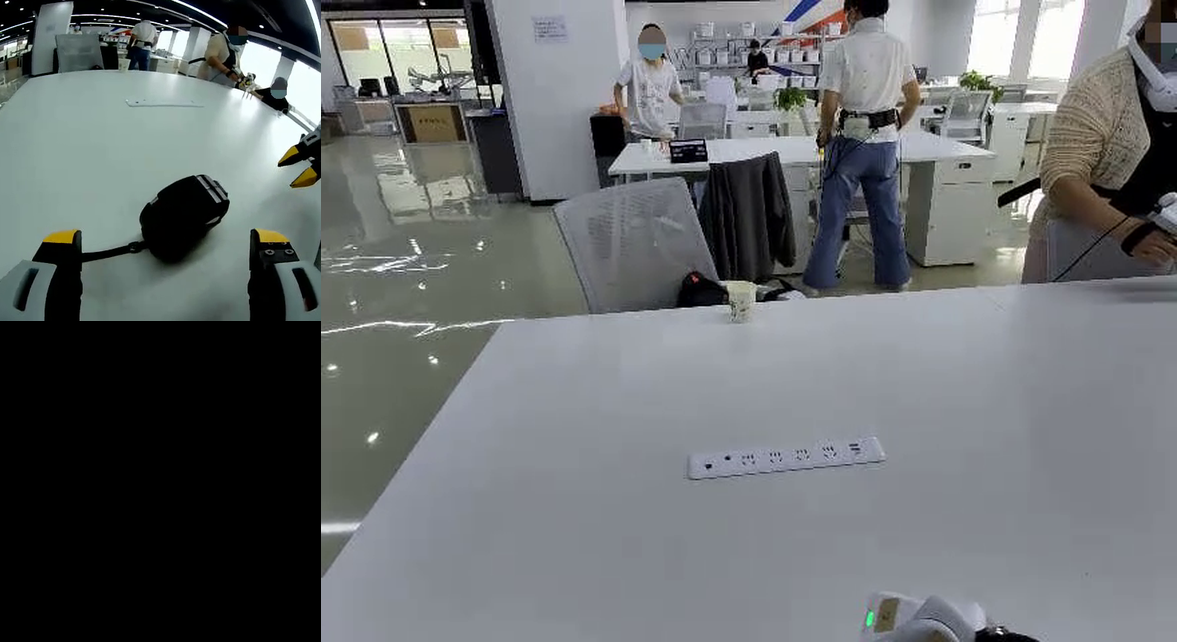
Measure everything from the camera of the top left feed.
In this picture, how far from the camera is the black tape measure at (185, 215)?
a. 4.6 centimetres
b. 11.6 centimetres
c. 7.3 centimetres
d. 2.9 centimetres
b. 11.6 centimetres

In this picture, how far from the camera is the white table at (85, 142)?
a. 27.6 centimetres
b. 6.9 centimetres
c. 3.4 centimetres
d. 13.8 centimetres
a. 27.6 centimetres

In this picture, how far from the camera is the point at (162, 26)?
a. 974.2 centimetres
b. 513.9 centimetres
b. 513.9 centimetres

In this picture, how far from the camera is the point at (177, 28)?
a. 492.4 centimetres
b. 329.7 centimetres
c. 735.3 centimetres
d. 220.8 centimetres
a. 492.4 centimetres

In this picture, how far from the camera is the point at (240, 233)?
a. 9.2 centimetres
b. 19.4 centimetres
b. 19.4 centimetres

